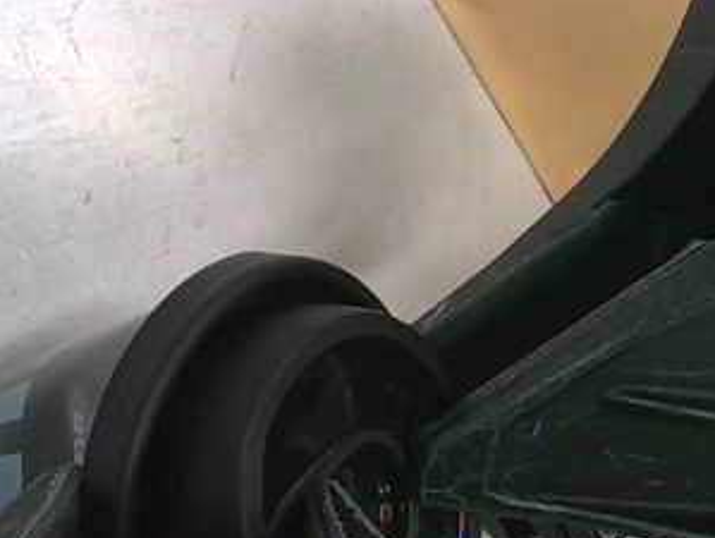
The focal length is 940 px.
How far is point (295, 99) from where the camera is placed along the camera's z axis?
313 millimetres

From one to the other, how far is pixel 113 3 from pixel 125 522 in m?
0.174

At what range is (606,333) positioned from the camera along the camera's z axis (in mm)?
165

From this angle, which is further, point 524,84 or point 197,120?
point 524,84

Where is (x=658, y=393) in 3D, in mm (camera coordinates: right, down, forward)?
(51, 22, 167)

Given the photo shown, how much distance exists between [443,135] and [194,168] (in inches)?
5.13

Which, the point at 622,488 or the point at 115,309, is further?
the point at 115,309

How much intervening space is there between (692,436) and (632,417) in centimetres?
1.2

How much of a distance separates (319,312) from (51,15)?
0.137 metres

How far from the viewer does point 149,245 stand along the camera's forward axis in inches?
10.15

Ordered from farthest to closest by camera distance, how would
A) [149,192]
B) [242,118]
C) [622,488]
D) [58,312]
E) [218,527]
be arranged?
[242,118]
[149,192]
[58,312]
[622,488]
[218,527]

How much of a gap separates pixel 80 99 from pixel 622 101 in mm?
221

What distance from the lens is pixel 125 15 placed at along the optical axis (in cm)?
26.2

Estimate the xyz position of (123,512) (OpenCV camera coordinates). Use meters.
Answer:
(-0.033, 0.034, 0.126)

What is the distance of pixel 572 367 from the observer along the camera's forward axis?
0.534ft

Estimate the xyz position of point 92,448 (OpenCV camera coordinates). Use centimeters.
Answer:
(-3.9, 2.6, 13.2)

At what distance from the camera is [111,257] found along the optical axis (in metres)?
0.247

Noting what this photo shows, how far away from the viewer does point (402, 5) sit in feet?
1.200

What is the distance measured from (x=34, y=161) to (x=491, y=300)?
0.387 feet

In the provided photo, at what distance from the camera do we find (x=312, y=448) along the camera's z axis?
0.476 ft

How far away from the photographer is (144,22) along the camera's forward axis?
0.267 m

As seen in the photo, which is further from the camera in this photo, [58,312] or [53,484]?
[58,312]

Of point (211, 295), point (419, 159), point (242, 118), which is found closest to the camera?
point (211, 295)
